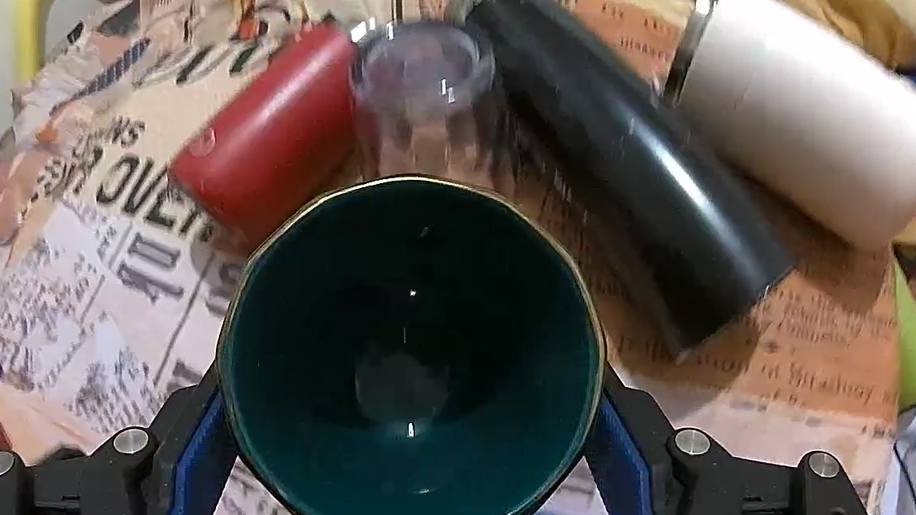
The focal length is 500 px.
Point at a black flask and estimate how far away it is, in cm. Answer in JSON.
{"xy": [630, 185], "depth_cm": 16.1}
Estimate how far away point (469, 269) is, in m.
0.121
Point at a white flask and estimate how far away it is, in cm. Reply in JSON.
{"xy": [805, 127], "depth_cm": 15.2}
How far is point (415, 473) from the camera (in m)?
0.115
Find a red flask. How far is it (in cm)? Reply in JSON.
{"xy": [268, 135], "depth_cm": 20.5}
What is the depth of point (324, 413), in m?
0.117
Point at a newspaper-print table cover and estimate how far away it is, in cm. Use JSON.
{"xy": [782, 376], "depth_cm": 15.8}
